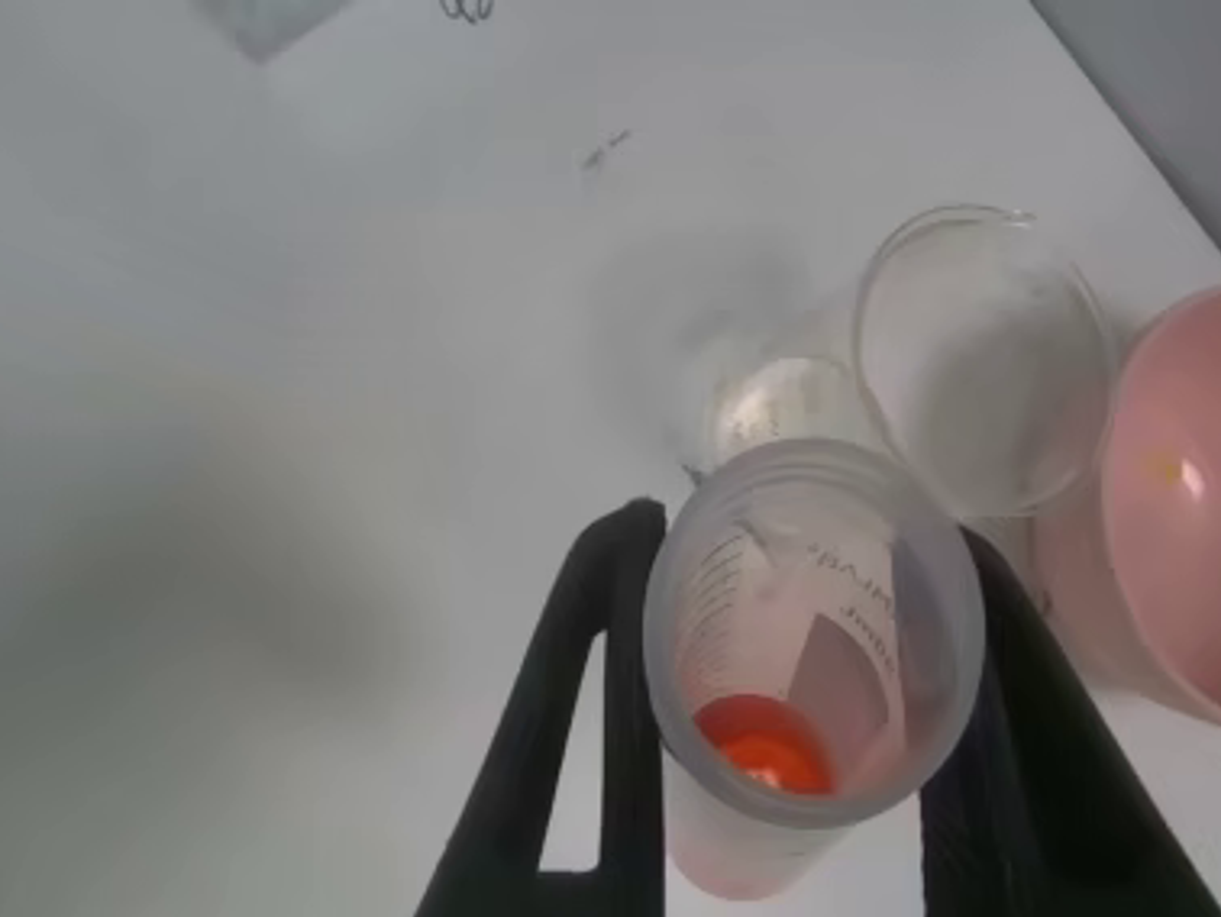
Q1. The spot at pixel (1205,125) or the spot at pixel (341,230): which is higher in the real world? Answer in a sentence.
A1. The spot at pixel (1205,125) is higher.

